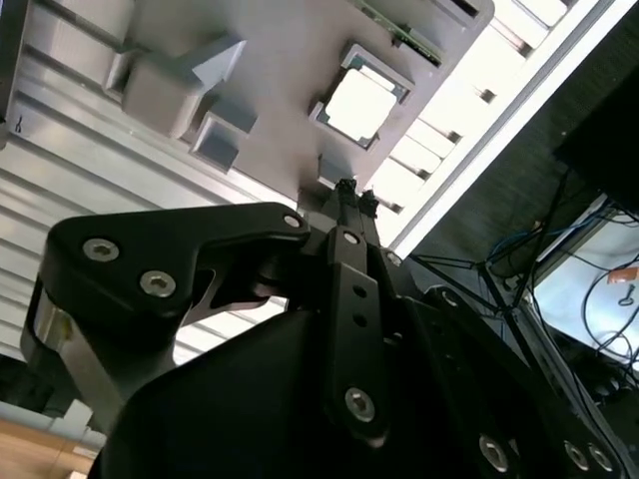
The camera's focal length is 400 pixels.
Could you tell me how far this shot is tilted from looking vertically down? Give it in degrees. 35 degrees
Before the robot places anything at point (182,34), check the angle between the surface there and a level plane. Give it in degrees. 0 degrees
